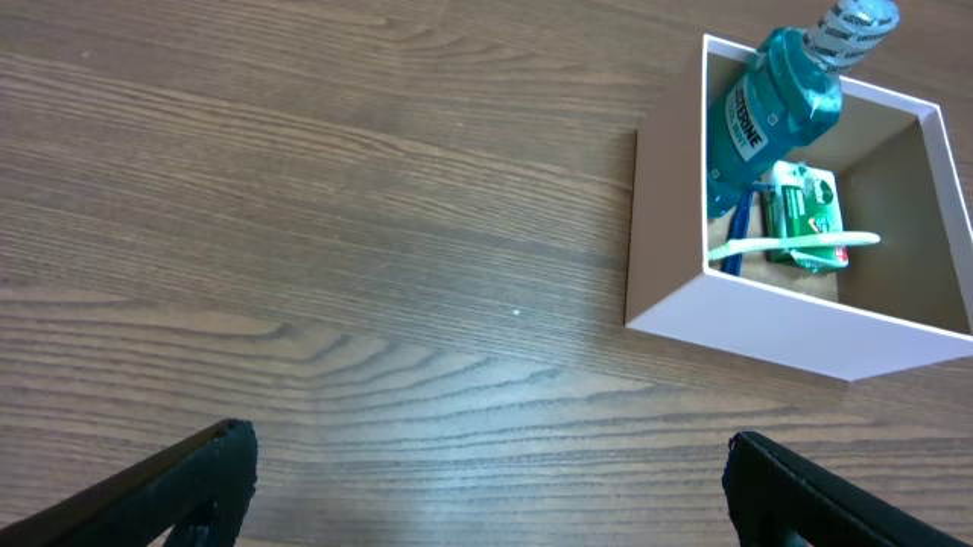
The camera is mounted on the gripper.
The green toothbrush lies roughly 15.3 inches from the fingertips.
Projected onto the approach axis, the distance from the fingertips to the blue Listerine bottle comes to 9.6 inches.
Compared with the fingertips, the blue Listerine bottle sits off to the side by 7.0 inches right.
